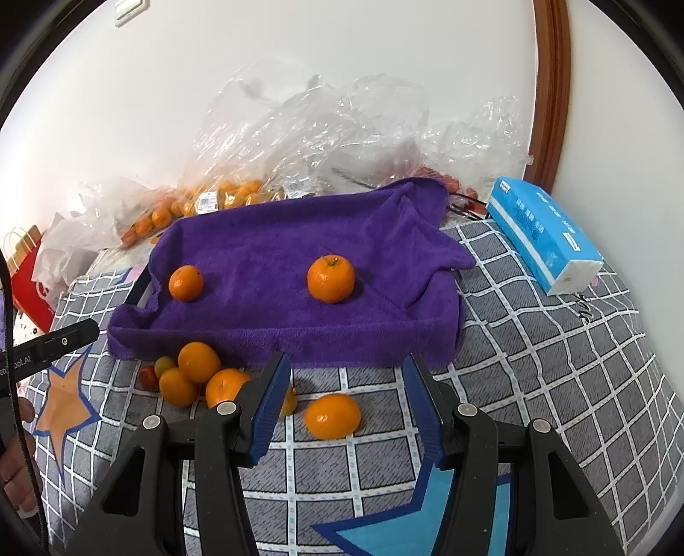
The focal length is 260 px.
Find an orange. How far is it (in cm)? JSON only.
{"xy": [331, 276], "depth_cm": 21.9}
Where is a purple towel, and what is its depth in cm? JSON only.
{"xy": [255, 307], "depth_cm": 24.2}
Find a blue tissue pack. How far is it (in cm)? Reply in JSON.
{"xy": [561, 257], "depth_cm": 18.9}
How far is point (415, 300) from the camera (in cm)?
22.2
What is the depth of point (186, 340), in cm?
18.4
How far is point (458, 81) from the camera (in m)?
0.325
